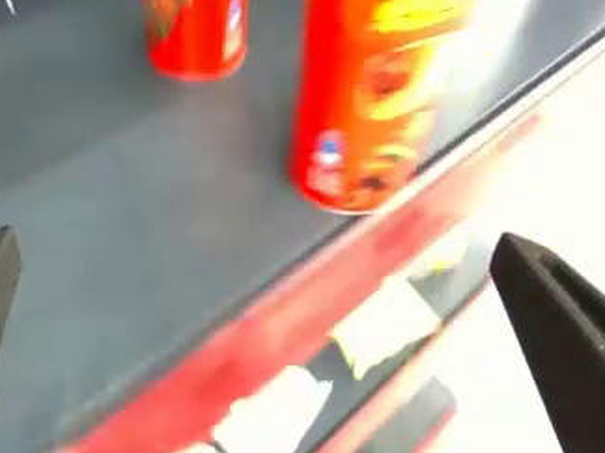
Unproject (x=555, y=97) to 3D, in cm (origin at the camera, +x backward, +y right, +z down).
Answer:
(-41.3, 15.6, -7.9)

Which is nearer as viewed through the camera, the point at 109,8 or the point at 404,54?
the point at 404,54

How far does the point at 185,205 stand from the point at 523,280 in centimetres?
21.7

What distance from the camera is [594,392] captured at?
98 mm

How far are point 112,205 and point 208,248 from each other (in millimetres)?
59

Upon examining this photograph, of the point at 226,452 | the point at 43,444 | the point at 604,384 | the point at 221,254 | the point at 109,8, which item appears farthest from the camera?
the point at 226,452

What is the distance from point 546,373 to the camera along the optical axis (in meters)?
0.113

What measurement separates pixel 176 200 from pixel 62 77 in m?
0.138

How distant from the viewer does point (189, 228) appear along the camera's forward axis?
301mm

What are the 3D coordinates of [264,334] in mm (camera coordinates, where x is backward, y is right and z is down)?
(-279, -18, 51)

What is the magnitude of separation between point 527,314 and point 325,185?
0.201m

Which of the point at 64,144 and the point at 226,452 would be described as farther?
the point at 226,452

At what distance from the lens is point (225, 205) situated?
0.313 metres

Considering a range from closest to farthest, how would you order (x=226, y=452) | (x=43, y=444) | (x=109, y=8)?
(x=43, y=444), (x=109, y=8), (x=226, y=452)

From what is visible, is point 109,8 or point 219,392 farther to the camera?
point 109,8

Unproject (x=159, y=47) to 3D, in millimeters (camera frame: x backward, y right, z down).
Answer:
(-379, -90, -111)

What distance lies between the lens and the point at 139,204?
1.014 ft

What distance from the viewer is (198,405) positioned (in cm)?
25.7

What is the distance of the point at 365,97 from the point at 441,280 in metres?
0.604

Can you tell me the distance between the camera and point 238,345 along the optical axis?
0.266 metres

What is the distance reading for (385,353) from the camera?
0.739 m

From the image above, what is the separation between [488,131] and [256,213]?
0.149 m

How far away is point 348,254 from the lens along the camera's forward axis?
314mm
